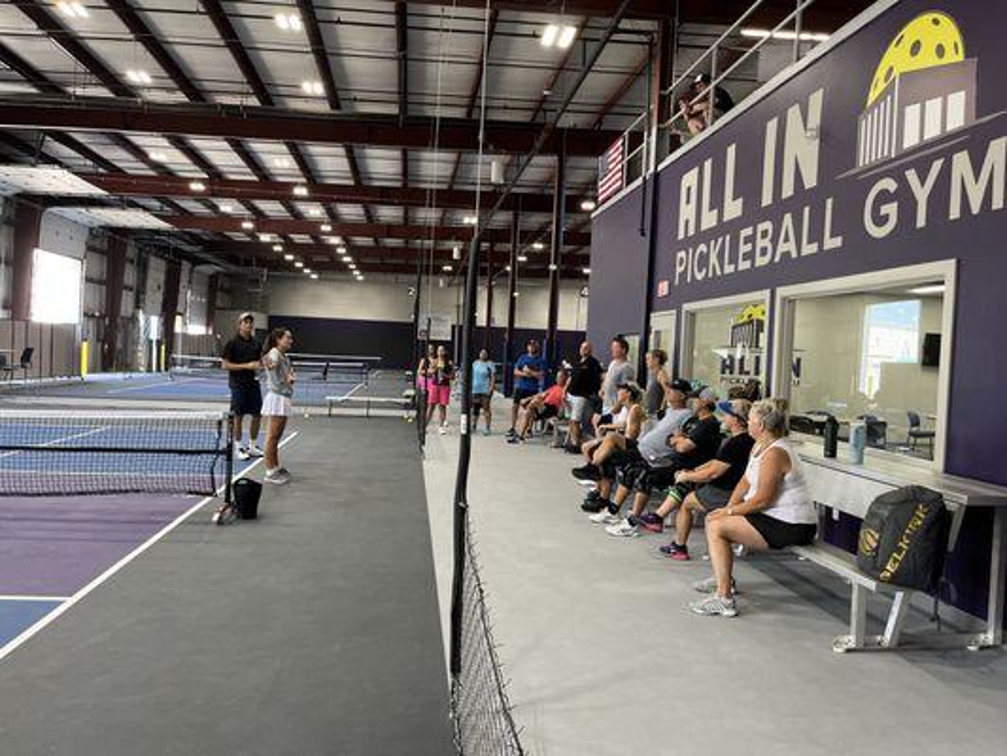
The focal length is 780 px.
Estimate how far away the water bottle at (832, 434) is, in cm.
577.3
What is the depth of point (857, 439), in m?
5.461
